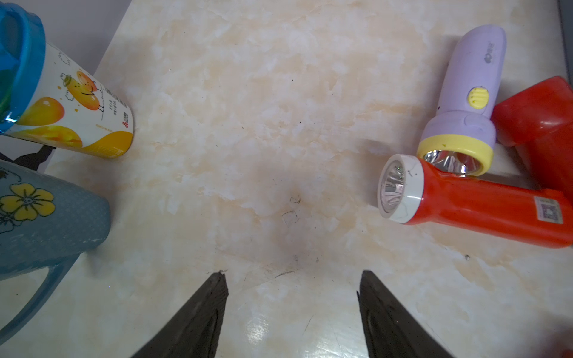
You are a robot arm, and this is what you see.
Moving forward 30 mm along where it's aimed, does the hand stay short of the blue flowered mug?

Yes.

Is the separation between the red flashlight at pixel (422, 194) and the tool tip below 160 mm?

Yes.

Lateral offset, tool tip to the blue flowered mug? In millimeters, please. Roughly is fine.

left: 172

